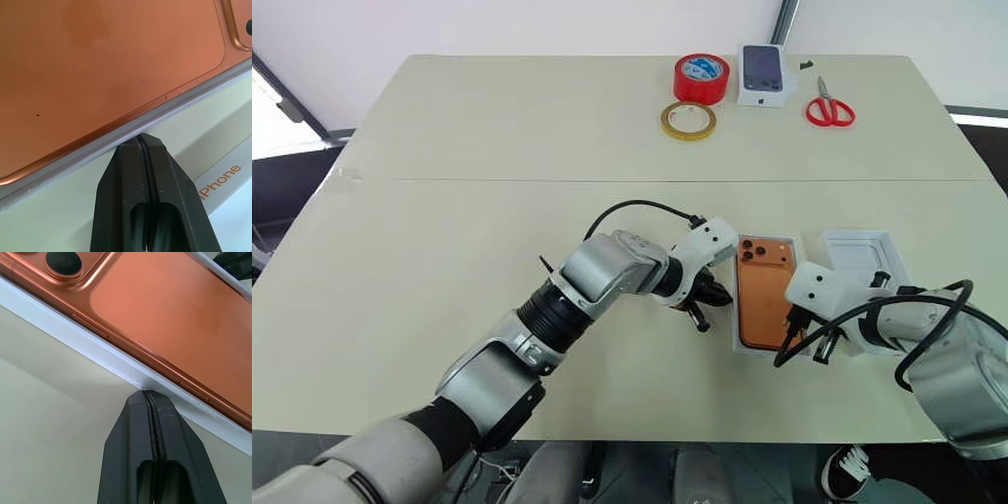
<question>Does the point at column 206, row 83 appear closer to the camera than the point at column 2, row 124 in this picture? (Y/N)</question>
<answer>N.</answer>
<question>Does the point at column 28, row 91 appear closer to the camera than the point at column 230, row 107 in this picture? (Y/N)</question>
<answer>Y.</answer>
<question>Does the point at column 133, row 156 appear closer to the camera than the point at column 187, row 98 in this picture? (Y/N)</question>
<answer>Y.</answer>
<question>What's the z-distance of the phone located at column 84, row 67 from the camera, in meters? Reply in plain English.</question>
<answer>Along the camera's viewing axis, the phone located at column 84, row 67 is 0.077m out.</answer>
<question>The point at column 230, row 107 is how far from the phone located at column 84, row 67, in meters? Reply in plain English.</question>
<answer>The direct distance between the phone located at column 84, row 67 and the point at column 230, row 107 works out to 0.093m.</answer>
<question>I want to know how far the point at column 146, row 169 is from the camera. (in meters) Reply in plain English.</question>
<answer>The z-distance from the camera to the point at column 146, row 169 is 0.070m.</answer>
